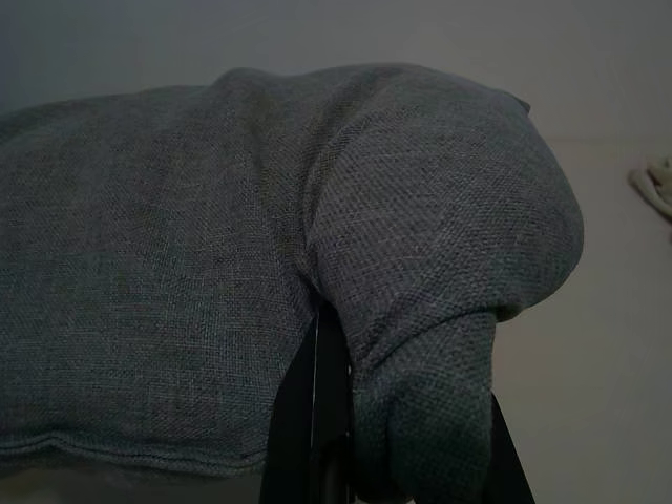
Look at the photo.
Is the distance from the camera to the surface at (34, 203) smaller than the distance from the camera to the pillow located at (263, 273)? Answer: No
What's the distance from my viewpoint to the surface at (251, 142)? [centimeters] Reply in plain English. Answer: 13.8 centimeters or so.
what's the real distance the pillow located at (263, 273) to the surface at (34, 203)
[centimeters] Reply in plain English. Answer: I get 9.1 centimeters.
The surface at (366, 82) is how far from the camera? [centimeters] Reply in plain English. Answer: It's roughly 13.7 centimeters from the lens.
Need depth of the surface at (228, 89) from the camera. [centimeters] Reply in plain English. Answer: 16.6 centimeters or so.
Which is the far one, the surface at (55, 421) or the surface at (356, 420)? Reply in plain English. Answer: The surface at (55, 421) is further away.
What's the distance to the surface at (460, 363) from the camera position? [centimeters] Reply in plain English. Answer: About 6.3 centimeters.
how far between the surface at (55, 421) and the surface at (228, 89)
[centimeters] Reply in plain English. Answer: It comes to 12.6 centimeters.
